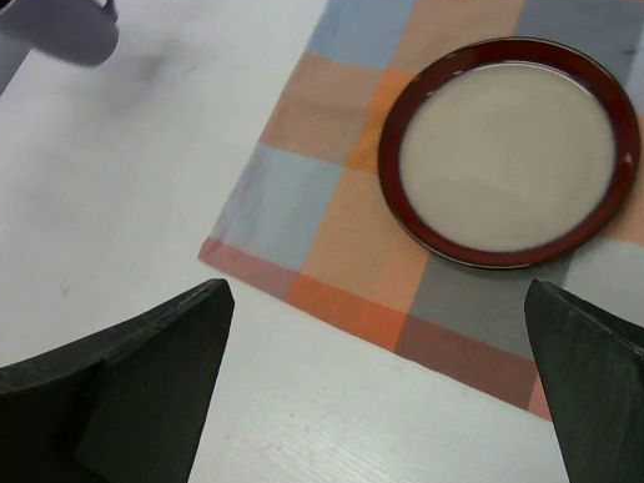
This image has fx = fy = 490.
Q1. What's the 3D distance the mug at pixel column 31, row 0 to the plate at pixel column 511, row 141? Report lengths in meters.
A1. 0.427 m

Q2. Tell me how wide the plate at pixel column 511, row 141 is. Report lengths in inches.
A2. 8.0 in

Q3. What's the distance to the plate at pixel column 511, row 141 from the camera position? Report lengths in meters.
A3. 0.406 m

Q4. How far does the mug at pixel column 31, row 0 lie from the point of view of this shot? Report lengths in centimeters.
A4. 41.8 cm

